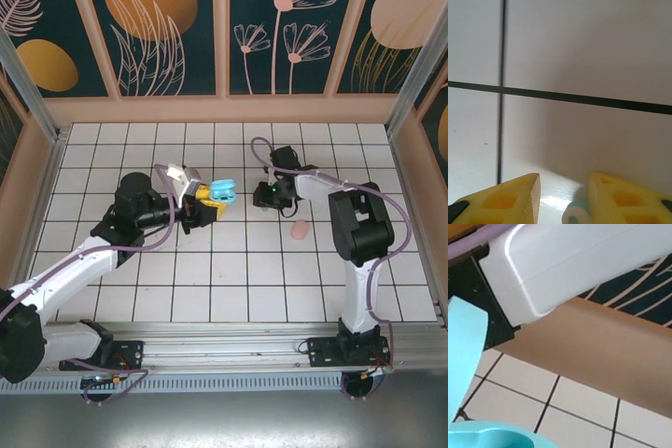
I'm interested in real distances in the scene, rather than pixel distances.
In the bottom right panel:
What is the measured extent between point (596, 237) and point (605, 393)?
0.482 metres

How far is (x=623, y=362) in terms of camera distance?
75.5cm

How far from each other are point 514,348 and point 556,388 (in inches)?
5.73

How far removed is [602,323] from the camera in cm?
73.7

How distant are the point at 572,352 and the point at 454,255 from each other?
1.737 ft

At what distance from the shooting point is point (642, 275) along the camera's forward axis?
69.8cm

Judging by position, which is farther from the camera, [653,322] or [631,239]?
[653,322]

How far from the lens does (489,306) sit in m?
0.250

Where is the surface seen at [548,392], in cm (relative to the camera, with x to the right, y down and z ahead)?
(-1.8, 8.6, 65.2)

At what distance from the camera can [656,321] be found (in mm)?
721

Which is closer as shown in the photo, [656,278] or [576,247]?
[576,247]

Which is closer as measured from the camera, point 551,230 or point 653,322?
point 551,230

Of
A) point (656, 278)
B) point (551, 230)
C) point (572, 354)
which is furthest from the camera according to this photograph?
point (572, 354)

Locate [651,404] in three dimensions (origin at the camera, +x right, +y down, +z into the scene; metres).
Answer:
(0.154, 0.120, 0.775)

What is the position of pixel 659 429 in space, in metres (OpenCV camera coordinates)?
(0.145, 0.140, 0.664)

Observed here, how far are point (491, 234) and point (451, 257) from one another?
27 mm

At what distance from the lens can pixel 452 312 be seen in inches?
3.02

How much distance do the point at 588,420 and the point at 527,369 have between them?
13.3 centimetres

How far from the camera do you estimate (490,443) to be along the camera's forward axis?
4.01 inches

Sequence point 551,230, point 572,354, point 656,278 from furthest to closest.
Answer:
point 572,354
point 656,278
point 551,230

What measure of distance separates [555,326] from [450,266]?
0.515 metres

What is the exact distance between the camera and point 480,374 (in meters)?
0.638

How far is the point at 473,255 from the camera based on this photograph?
240mm
